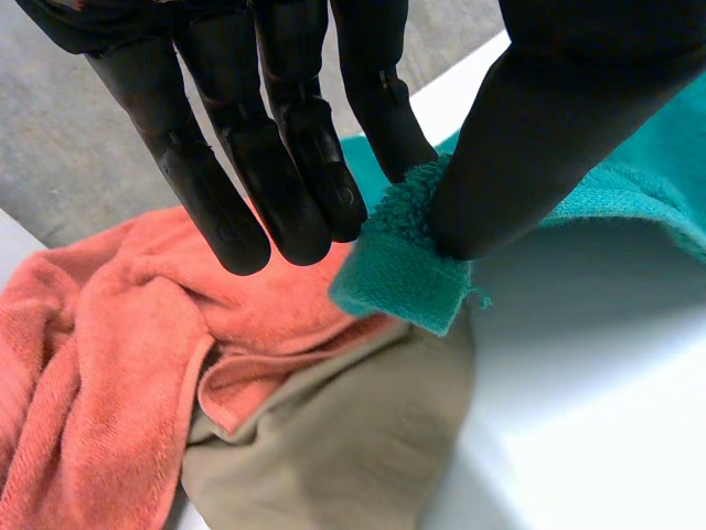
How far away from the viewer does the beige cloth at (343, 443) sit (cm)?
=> Approximately 22.4 cm.
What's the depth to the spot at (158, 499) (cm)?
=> Approximately 24.2 cm.
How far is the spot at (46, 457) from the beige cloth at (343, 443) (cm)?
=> Approximately 17.1 cm.
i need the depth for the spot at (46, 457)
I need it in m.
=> Approximately 0.244 m.
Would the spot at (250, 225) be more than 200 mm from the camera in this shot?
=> No.
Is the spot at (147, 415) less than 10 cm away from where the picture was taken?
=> No.
